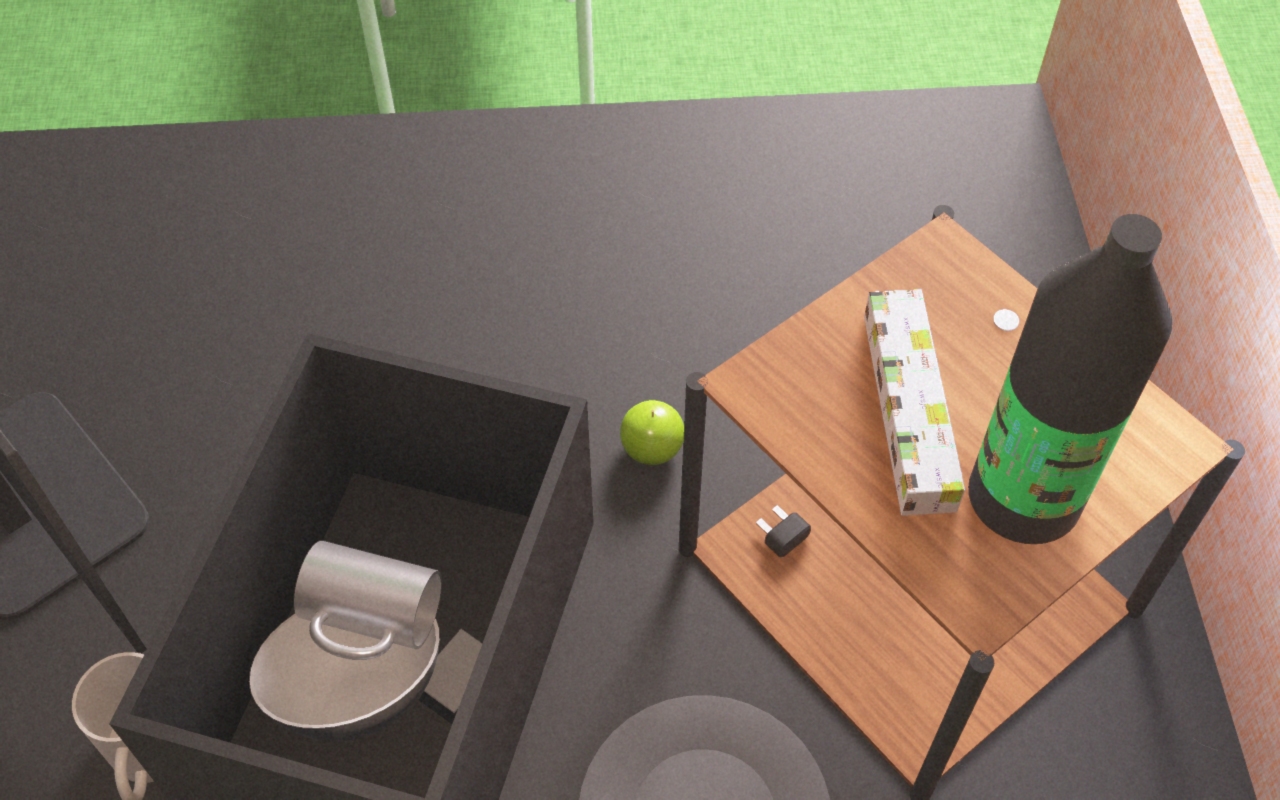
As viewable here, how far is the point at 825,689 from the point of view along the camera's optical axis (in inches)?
53.57

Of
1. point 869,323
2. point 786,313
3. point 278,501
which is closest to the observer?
point 869,323

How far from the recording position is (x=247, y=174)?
172.3 cm

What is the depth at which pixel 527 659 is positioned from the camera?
1.290 metres

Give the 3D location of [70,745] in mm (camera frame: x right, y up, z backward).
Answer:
(-513, -311, -1338)

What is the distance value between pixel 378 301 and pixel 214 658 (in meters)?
0.493

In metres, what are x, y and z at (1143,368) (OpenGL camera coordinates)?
(0.320, 0.020, -0.944)

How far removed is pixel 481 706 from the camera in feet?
3.773

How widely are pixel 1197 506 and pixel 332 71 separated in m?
2.206

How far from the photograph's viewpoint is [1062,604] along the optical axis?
1.409 meters

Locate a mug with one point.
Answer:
[366, 599]

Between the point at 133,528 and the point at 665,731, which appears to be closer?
the point at 665,731

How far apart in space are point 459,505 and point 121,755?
1.292 ft

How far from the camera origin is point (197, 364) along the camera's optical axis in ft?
5.159

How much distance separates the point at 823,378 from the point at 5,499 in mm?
786

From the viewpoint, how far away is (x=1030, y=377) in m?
0.986

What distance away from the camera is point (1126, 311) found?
91.5 centimetres

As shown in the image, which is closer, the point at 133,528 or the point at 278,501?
the point at 278,501

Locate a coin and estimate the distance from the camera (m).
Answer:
(1006, 320), 1.242 m
